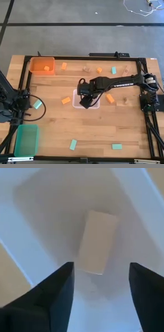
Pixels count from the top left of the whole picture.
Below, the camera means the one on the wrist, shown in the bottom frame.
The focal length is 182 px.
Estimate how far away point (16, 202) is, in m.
0.21
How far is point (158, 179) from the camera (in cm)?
19.9
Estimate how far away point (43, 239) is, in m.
0.21
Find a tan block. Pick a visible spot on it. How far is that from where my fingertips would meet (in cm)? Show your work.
Where the fingertips would meet: at (103, 272), depth ~ 10.9 cm
Tan block: at (97, 242), depth ~ 18.5 cm
Forward = object depth - fingertip depth = 18.5 - 10.9 = 7.6 cm
Right of the fingertips ~ 0.1 cm
Down from the fingertips ~ -1.8 cm
Distance = sqrt(forward**2 + right**2 + down**2) = sqrt(7.6**2 + 0.1**2 + (-1.8)**2) = 7.8 cm
